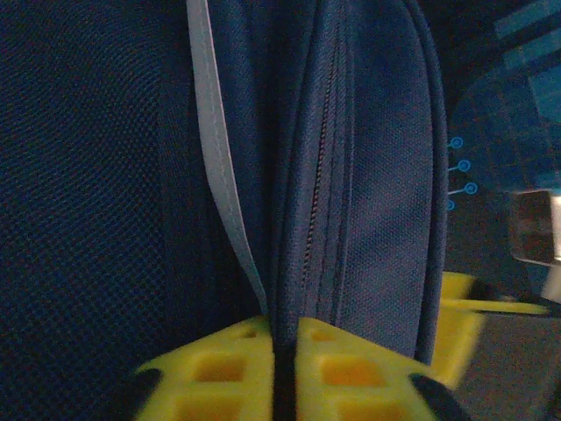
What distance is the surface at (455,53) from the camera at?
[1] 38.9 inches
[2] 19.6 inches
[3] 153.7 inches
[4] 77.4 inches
[2]
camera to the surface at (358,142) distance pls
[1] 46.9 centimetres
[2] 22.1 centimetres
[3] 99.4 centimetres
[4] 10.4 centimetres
[4]
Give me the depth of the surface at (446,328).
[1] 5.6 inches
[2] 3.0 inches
[1]
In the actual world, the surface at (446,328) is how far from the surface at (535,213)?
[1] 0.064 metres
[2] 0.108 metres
[2]
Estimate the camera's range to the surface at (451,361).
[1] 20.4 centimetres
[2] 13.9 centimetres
[2]
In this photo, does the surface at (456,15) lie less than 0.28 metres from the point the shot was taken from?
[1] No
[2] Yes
[1]
